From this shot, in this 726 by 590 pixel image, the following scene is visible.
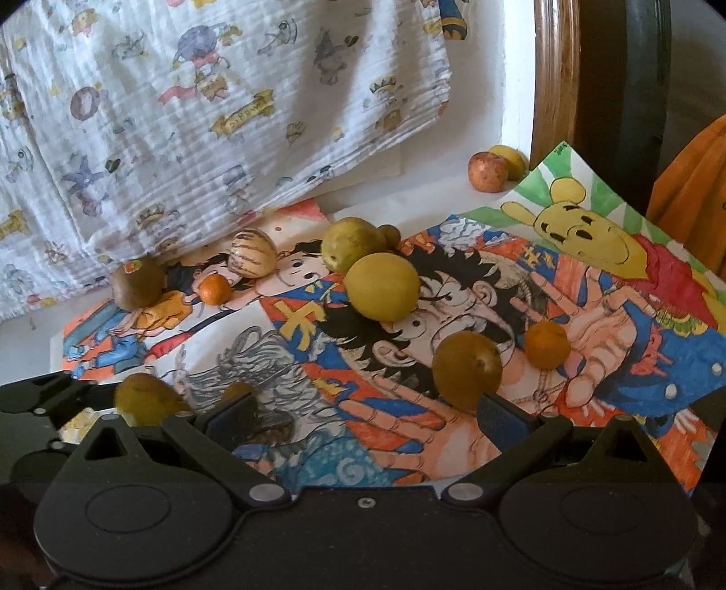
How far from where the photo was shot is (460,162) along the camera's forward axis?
49.9cm

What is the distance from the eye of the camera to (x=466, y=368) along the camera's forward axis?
0.20 m

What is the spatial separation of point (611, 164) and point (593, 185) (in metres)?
0.21

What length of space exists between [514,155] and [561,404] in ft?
1.39

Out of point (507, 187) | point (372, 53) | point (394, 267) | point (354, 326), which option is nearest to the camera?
point (394, 267)

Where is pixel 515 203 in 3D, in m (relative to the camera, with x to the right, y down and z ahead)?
(0.211, -0.156, 0.434)

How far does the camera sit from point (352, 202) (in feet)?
1.49

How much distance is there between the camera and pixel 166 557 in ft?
0.11

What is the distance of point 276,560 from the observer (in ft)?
0.13

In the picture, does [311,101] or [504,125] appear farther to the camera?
[504,125]

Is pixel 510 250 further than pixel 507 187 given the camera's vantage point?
No

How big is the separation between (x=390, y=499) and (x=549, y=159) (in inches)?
21.07

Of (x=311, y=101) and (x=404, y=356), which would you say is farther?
(x=311, y=101)

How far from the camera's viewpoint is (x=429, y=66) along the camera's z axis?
1.159ft

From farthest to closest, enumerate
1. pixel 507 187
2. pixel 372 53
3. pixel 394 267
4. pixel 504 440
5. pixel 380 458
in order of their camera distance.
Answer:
pixel 507 187 > pixel 372 53 > pixel 394 267 > pixel 380 458 > pixel 504 440

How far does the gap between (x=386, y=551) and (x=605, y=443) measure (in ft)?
0.19

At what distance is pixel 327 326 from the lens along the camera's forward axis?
288mm

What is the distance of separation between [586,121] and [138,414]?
656 mm

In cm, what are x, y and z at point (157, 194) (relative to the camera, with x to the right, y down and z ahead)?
(-21.9, -12.3, 29.1)

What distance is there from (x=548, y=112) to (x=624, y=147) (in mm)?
242

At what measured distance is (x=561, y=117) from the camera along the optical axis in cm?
39.3

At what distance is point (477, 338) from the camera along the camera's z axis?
0.21 metres

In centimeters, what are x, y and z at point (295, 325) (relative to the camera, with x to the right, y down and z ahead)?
(-6.1, 1.0, 28.8)
